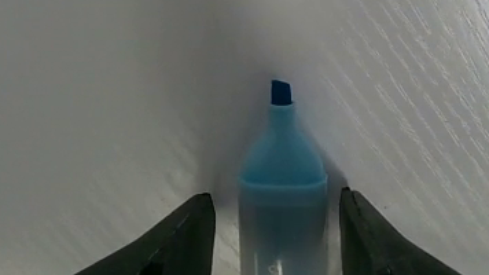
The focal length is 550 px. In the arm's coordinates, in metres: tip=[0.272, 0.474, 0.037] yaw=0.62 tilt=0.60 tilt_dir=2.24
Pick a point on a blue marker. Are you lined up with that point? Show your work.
Blue marker: pixel (285, 197)
Where the gripper would land, going straight down: (276, 202)
Gap right in the image ≈ 0.003 m
Gap up in the image ≈ 0.004 m
Image right, in the arm's axes = (cos(yaw), sin(yaw)) = (cos(0.62), sin(0.62)) = (0.814, 0.581)
Image up, in the arm's axes = (-sin(yaw), cos(yaw)) = (-0.581, 0.814)
Move = gap right · image right + gap up · image up = 0.003 · (0.814, 0.581) + 0.004 · (-0.581, 0.814) = (0.000, 0.005) m
New position = tip + move = (0.272, 0.474) + (0.000, 0.005) = (0.272, 0.479) m
Distance to move = √(0.000² + 0.005²) = 0.005 m
Lined up (within 0.02 m)? 0.005 < 0.02, so yes
